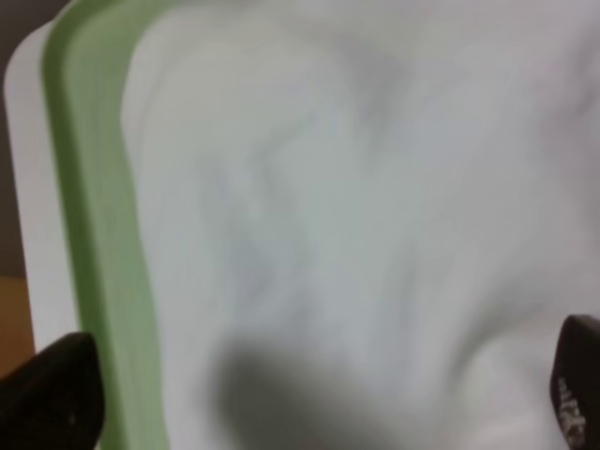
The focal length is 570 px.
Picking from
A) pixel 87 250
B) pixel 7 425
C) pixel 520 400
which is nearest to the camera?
pixel 7 425

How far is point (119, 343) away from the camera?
0.246m

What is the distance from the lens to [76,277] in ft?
0.836

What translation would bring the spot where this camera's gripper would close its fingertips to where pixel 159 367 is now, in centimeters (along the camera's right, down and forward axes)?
(-6.3, 2.6, 11.0)

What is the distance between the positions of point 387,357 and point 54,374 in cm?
12.6

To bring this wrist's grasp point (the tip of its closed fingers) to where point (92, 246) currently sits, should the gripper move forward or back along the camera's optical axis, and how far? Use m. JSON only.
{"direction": "forward", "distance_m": 0.137}

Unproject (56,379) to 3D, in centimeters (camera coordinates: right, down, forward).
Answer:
(-4.6, 2.8, 10.5)

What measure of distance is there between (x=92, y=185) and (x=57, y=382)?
7.13 inches

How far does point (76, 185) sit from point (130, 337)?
3.15 inches

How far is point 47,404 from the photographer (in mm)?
102

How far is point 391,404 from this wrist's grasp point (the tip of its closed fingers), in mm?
85

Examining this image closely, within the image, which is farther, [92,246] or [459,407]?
[92,246]

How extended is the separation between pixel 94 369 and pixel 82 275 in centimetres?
14.6

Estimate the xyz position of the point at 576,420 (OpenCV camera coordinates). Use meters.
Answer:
(0.054, 0.038, 0.114)

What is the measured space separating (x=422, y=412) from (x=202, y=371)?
8.7 centimetres

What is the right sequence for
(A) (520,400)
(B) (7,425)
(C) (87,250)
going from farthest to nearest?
(C) (87,250) > (A) (520,400) > (B) (7,425)

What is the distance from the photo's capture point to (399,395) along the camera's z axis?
0.198 m

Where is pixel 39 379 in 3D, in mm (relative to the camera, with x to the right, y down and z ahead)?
(-47, 26, 101)

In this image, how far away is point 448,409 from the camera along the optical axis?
0.188 metres

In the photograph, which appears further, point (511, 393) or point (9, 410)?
point (511, 393)

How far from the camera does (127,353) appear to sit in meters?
0.242

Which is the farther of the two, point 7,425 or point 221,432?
point 221,432

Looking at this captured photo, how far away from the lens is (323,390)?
21.2 centimetres

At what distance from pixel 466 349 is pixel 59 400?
0.134m

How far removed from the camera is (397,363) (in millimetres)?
201

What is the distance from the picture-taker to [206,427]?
221mm

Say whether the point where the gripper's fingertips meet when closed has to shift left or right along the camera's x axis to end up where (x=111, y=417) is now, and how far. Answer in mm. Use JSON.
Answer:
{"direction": "left", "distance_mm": 82}
